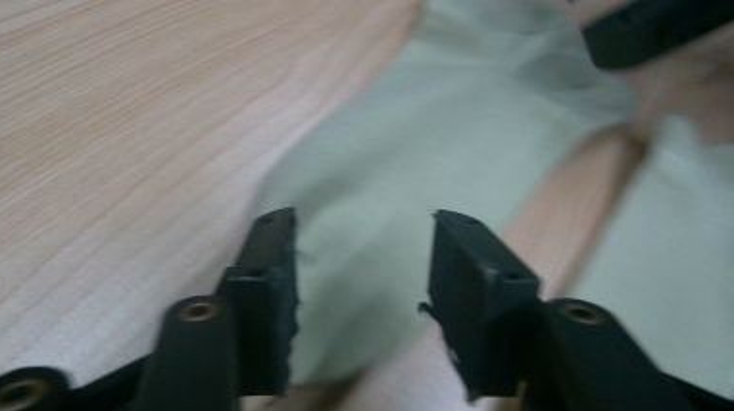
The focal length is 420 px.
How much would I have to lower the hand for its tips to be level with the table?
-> 0.7 inches
